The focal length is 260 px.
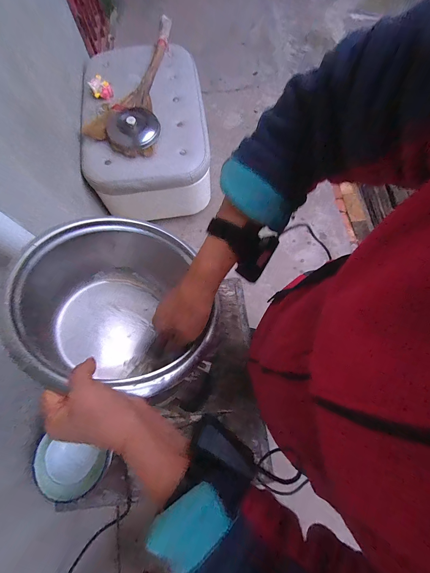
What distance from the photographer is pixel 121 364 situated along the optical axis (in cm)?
44.0

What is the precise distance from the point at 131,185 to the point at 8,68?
510 millimetres

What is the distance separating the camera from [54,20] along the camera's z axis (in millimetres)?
1150

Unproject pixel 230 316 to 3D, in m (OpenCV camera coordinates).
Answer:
(0.049, 0.097, 0.848)

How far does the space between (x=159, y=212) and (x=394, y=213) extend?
1382 mm

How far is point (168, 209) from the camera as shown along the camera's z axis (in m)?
1.451

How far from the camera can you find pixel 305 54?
1990 mm

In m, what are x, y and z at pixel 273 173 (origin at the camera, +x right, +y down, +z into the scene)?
(0.062, -0.121, 0.281)

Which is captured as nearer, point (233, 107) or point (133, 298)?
point (133, 298)

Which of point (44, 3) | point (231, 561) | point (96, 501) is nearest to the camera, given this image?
point (231, 561)

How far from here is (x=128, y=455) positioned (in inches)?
10.17

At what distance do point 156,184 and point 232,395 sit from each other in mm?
951

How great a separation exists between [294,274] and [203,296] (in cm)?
118.5

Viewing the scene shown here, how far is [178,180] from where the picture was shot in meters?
1.194

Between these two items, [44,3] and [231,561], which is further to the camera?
[44,3]

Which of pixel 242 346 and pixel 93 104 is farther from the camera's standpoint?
pixel 93 104

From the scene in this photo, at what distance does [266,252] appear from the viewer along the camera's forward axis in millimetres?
362

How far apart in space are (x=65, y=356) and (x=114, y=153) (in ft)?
3.515

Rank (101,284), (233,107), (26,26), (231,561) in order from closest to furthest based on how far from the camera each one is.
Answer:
(231,561), (101,284), (26,26), (233,107)

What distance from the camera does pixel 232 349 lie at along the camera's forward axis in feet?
2.715

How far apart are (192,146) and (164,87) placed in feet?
1.272

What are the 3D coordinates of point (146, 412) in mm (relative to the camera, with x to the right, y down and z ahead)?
(-74, 136, 284)

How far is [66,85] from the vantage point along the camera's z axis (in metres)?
1.220
